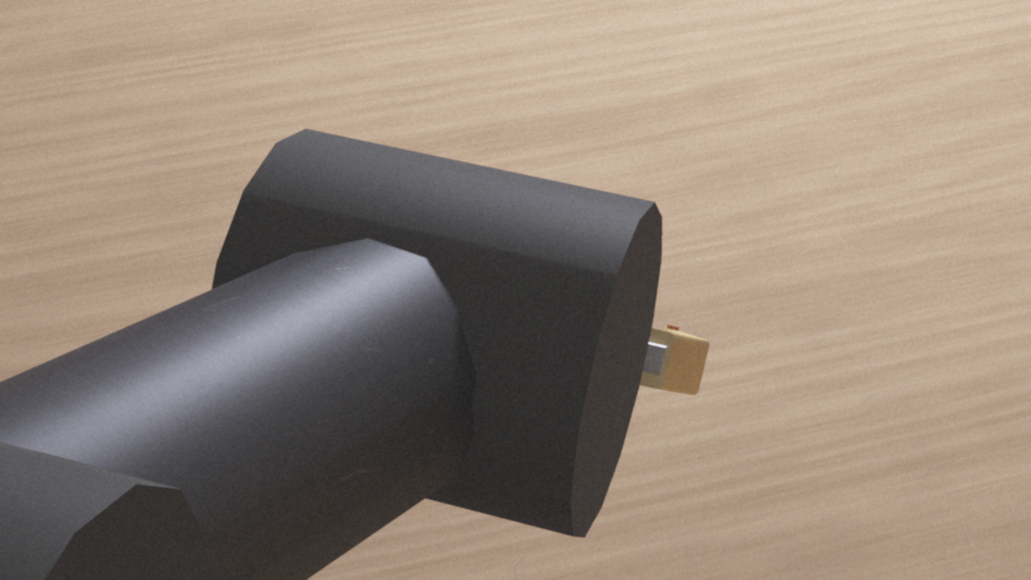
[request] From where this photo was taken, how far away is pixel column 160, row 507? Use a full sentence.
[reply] Along the camera's viewing axis, pixel column 160, row 507 is 275 mm out.
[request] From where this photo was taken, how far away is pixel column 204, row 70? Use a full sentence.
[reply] Along the camera's viewing axis, pixel column 204, row 70 is 1143 mm out.
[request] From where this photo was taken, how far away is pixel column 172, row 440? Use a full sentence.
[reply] Along the camera's viewing axis, pixel column 172, row 440 is 303 mm out.
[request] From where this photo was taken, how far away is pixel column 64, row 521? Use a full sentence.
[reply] Along the camera's viewing axis, pixel column 64, row 521 is 248 mm out.
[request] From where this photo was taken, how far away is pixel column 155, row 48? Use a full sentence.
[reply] Along the camera's viewing axis, pixel column 155, row 48 is 1161 mm out.
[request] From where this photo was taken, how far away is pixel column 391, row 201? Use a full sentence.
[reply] Along the camera's viewing axis, pixel column 391, row 201 is 388 mm out.
